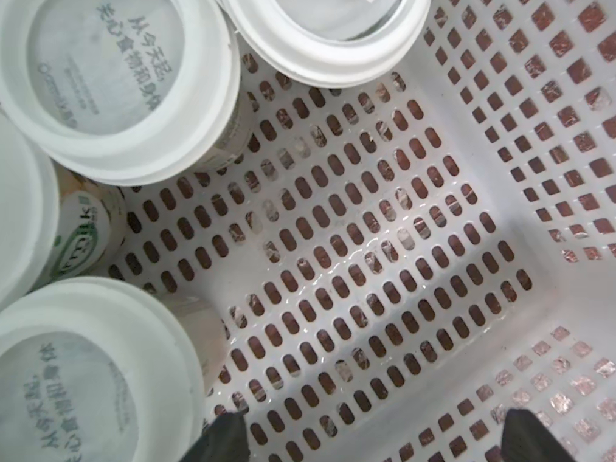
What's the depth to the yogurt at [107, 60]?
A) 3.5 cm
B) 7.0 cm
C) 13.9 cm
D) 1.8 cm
C
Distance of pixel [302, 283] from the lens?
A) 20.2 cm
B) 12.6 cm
A
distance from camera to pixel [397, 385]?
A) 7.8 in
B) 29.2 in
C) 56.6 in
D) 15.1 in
A
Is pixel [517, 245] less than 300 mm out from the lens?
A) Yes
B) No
A
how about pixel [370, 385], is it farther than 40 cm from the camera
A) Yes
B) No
B
